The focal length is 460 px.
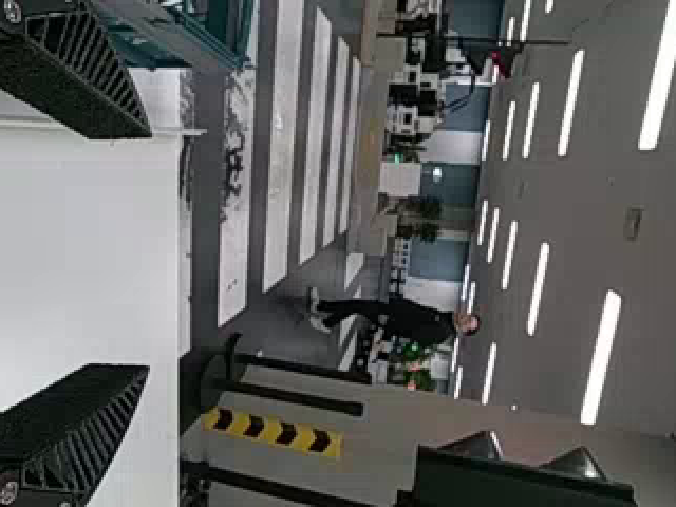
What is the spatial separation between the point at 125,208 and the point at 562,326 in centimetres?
537.2

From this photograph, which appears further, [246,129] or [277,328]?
[277,328]

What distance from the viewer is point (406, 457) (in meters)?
2.43

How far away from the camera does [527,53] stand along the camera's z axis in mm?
9137

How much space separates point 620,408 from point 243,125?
11.223 feet

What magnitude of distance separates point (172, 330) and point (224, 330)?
214.2 centimetres

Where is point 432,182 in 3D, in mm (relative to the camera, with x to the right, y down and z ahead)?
(2670, -2039, 13354)

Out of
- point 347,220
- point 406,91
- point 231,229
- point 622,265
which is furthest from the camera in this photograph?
point 406,91

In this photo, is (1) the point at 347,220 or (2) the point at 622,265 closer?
(2) the point at 622,265

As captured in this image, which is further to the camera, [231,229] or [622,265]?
[622,265]

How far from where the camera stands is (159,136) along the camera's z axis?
22.64 inches

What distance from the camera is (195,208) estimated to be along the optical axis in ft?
7.21

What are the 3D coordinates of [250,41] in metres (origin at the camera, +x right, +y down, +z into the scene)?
(-0.501, -1.207, 2.561)

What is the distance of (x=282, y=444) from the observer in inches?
97.68

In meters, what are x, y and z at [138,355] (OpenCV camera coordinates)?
(-0.265, 0.136, 0.590)

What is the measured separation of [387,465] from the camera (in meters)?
2.40

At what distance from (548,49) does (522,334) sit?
14.840ft

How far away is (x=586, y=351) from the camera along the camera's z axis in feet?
14.30

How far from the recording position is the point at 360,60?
232.61 inches

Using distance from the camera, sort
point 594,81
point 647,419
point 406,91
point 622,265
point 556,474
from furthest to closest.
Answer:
point 406,91 → point 594,81 → point 622,265 → point 647,419 → point 556,474

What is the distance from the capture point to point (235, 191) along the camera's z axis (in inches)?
103.79

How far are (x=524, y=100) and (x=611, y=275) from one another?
577.4 centimetres

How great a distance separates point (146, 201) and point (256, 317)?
277.6 cm
